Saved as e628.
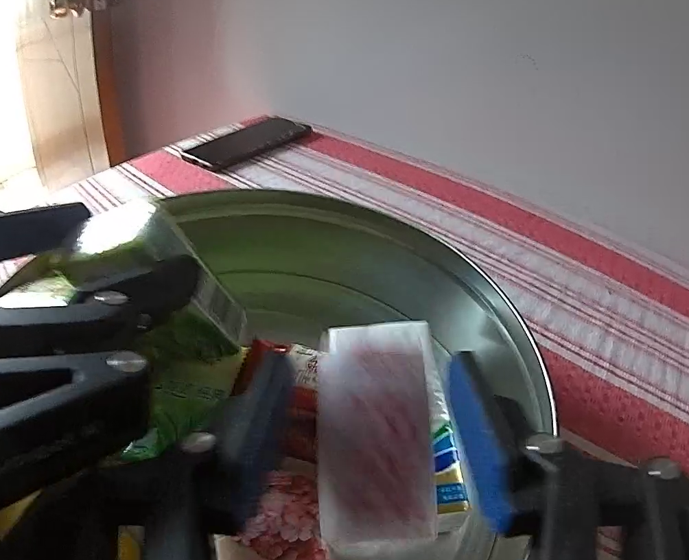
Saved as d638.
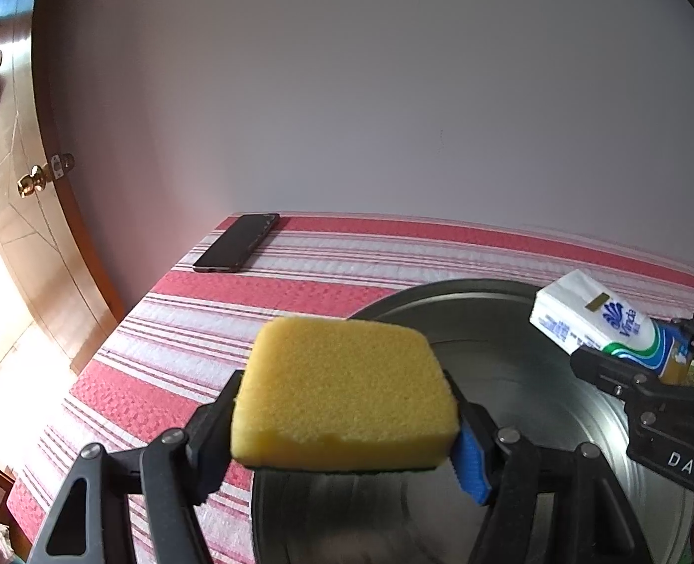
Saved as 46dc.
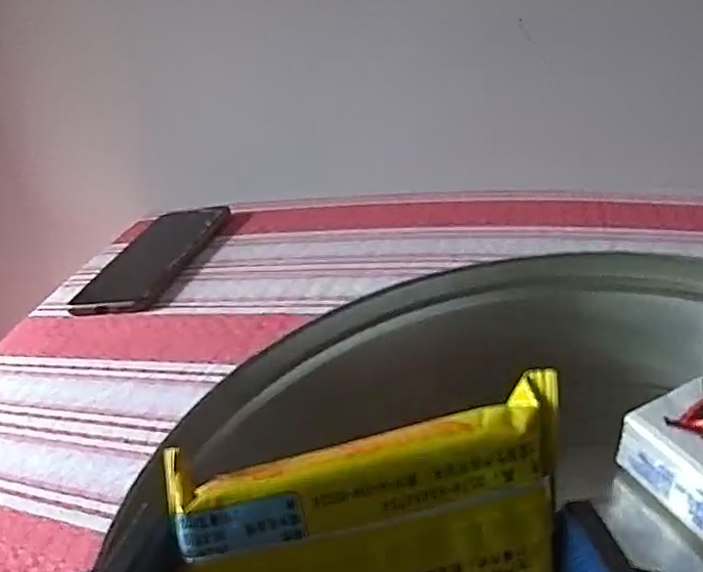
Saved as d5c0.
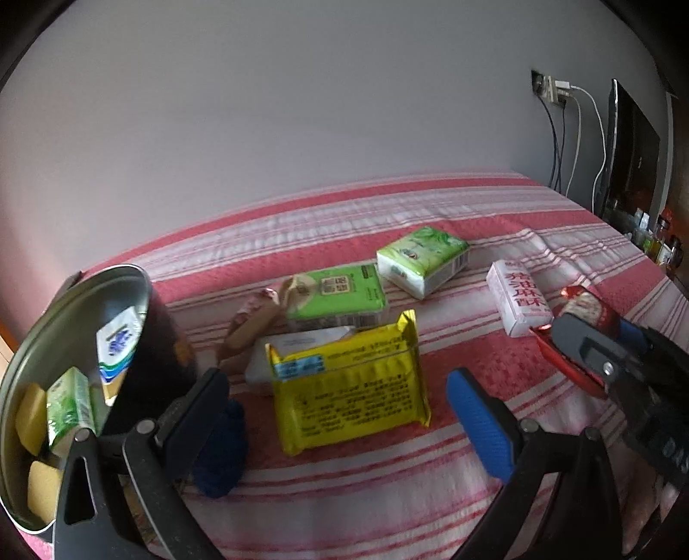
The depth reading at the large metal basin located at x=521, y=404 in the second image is 18 cm.
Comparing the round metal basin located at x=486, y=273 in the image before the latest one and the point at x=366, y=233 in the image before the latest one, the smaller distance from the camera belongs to the round metal basin located at x=486, y=273 in the image before the latest one.
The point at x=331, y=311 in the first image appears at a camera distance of 23 cm.
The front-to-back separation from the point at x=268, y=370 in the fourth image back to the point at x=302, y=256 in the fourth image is 13 cm.
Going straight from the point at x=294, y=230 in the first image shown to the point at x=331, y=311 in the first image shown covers 5 cm.
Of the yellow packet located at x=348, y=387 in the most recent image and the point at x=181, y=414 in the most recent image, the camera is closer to the point at x=181, y=414 in the most recent image.
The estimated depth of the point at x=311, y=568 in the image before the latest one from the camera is 10 cm.
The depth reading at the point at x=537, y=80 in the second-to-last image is 44 cm.
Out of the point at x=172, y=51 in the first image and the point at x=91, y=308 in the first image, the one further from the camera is the point at x=172, y=51 in the first image.
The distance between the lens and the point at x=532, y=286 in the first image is 29 cm.
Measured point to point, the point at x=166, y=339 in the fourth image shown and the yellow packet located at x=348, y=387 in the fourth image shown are 11 cm apart.
